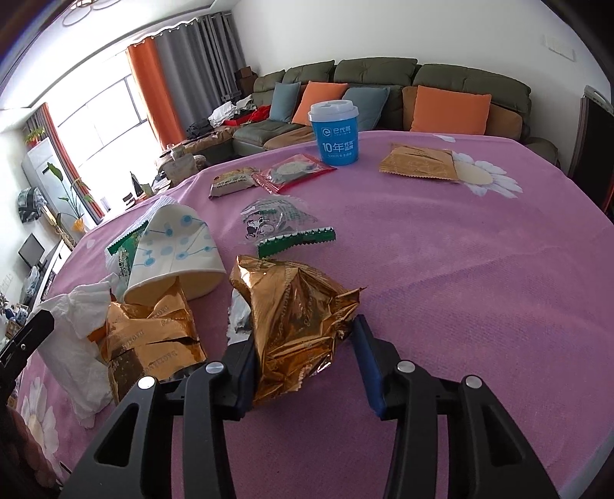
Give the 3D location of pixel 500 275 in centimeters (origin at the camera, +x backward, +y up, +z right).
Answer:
(-12.5, -0.6, 13.4)

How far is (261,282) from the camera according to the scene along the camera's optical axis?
11.4 centimetres

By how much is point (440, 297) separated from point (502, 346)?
5.1 cm

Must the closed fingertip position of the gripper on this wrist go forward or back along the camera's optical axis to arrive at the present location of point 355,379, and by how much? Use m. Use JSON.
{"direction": "back", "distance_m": 0.022}

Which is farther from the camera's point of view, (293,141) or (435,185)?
(293,141)

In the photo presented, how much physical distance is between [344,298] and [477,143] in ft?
1.229

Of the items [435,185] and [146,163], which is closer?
[435,185]

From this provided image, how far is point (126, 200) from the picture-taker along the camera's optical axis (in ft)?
3.482

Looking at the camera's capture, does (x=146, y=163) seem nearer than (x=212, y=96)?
No

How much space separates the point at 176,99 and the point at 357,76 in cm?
278.1

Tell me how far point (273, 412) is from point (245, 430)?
0.062 ft

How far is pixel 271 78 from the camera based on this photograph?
1984 mm

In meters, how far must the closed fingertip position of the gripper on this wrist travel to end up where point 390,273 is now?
0.063

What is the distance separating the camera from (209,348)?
13.3 cm

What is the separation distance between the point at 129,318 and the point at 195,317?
0.051 meters

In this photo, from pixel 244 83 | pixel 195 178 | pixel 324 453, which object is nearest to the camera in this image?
pixel 324 453

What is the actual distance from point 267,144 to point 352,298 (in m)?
1.675

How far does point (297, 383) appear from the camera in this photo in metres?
0.089

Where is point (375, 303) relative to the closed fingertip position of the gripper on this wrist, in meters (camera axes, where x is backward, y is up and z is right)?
(-0.006, 0.015, 0.038)

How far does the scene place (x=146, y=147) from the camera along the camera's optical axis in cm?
314.1

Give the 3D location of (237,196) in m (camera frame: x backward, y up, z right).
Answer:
(-0.257, 0.081, -0.083)

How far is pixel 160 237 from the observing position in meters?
0.169

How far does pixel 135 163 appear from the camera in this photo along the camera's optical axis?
3.136 meters

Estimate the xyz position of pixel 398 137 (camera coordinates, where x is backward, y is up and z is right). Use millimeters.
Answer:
(-295, 191, 132)

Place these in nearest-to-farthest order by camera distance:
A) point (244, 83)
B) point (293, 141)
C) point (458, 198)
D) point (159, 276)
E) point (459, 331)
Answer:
point (459, 331), point (159, 276), point (458, 198), point (293, 141), point (244, 83)

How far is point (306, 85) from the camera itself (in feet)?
5.264

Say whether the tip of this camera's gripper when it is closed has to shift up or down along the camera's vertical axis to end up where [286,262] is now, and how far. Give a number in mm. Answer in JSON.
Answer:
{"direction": "up", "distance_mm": 39}
